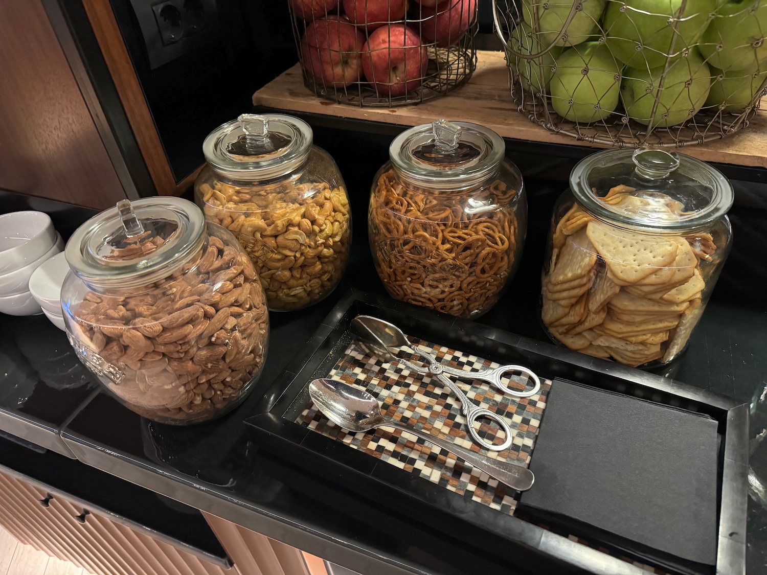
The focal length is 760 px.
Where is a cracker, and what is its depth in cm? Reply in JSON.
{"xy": [630, 251], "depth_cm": 62.0}
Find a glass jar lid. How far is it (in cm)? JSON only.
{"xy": [651, 188], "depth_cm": 63.8}
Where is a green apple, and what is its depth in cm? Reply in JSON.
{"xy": [671, 93], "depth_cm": 63.6}
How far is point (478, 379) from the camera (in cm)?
67.1
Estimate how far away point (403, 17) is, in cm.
73.1
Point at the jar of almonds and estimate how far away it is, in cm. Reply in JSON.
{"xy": [165, 309], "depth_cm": 58.3}
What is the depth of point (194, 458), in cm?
65.4
